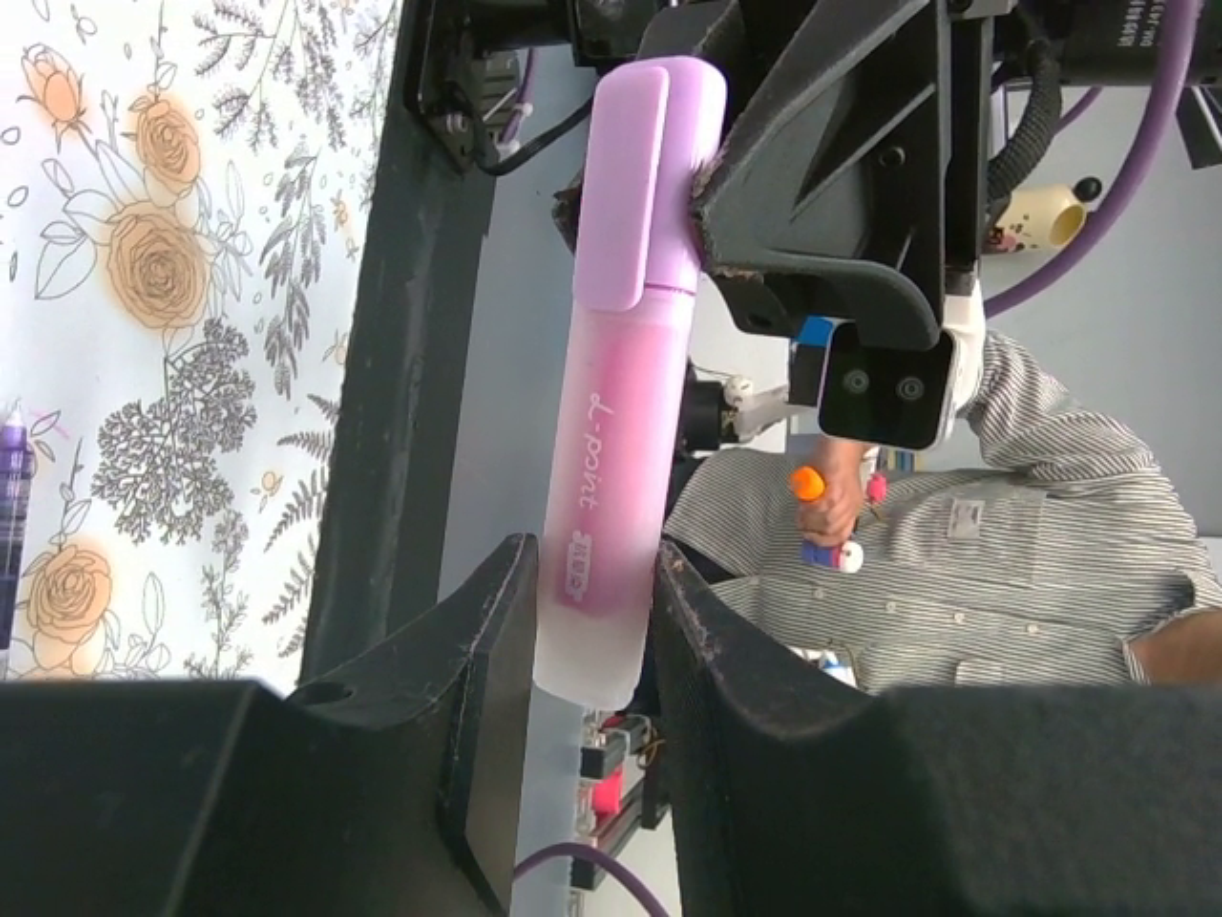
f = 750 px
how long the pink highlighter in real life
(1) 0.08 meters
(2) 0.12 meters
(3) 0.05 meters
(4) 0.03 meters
2
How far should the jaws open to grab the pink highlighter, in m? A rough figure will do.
0.02 meters
